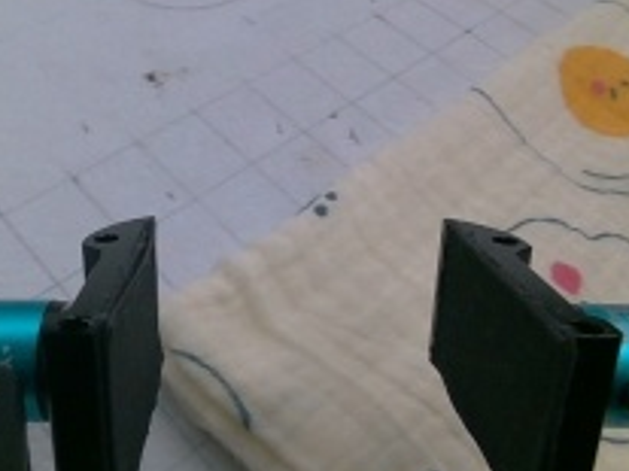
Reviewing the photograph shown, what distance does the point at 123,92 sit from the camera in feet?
0.586

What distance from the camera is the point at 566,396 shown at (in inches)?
2.84

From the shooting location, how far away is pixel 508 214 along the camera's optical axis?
0.180 m

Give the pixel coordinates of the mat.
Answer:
(338,344)

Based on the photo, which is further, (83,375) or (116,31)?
(116,31)

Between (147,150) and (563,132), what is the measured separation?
0.392 ft

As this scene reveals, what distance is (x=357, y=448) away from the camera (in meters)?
0.131

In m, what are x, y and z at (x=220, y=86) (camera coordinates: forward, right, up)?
(0.188, -0.028, 0.043)

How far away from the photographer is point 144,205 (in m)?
0.156

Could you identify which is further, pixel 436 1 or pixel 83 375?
pixel 436 1

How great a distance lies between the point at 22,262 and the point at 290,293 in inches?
2.37

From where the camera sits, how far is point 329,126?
18.7 centimetres

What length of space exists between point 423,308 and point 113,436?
0.320 ft

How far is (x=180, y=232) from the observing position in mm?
154

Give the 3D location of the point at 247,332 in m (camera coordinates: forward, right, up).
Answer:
(0.141, -0.015, -0.021)

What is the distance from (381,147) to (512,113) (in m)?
0.042

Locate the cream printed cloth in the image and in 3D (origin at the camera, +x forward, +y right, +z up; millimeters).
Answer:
[502, 180], at (186, 50, 15)

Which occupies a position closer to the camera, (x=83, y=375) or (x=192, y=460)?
(x=83, y=375)

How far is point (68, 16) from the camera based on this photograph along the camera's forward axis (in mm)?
194
